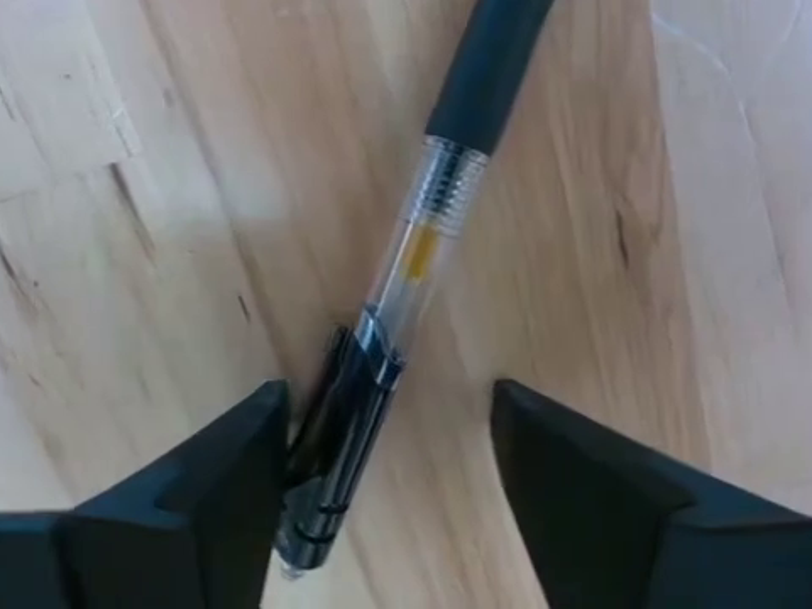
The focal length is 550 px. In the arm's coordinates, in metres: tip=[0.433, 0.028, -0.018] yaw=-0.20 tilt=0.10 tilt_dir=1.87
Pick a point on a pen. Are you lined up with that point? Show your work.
Pen: pixel (367, 354)
Spot straight below the gripper: (387, 405)
Gap right in the image ≈ -0.004 m
Gap up in the image ≈ 0.019 m
Image right, in the arm's axes = (cos(yaw), sin(yaw)) = (cos(-0.20), sin(-0.20)) = (0.980, -0.199)
Image up, in the arm's axes = (-sin(yaw), cos(yaw)) = (0.199, 0.980)
Move = gap right * image right + gap up * image up = -0.004 * (0.980, -0.199) + 0.019 * (0.199, 0.980) = (0.000, 0.019) m
Goal = tip + move = (0.433, 0.028) + (0.000, 0.019) = (0.433, 0.047) m
Length of the move = sqrt(0.000^2 + 0.019^2) = 0.019 m
Lined up (within 0.02 m)? 0.019 < 0.02, so yes
